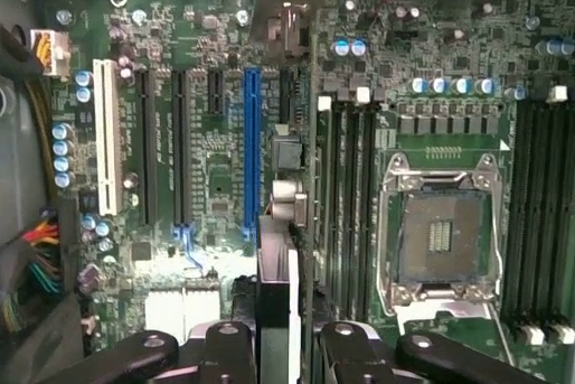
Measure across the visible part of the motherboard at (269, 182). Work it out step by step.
True size: about 30.7 cm
Edge pixels: (56, 182), (572, 182)
Size in the image = 572 - 56 = 516 px
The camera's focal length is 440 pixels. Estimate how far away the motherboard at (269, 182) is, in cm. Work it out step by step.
Depth = focal length * true size / size in the image = 440 * 30.7 / 516 = 26.2 cm
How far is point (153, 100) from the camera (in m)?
0.250
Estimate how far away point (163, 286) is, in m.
0.266
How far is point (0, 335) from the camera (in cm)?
19.2
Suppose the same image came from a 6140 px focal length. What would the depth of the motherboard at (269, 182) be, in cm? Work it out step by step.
Depth = focal length * true size / size in the image = 6140 * 30.7 / 516 = 365.3 cm
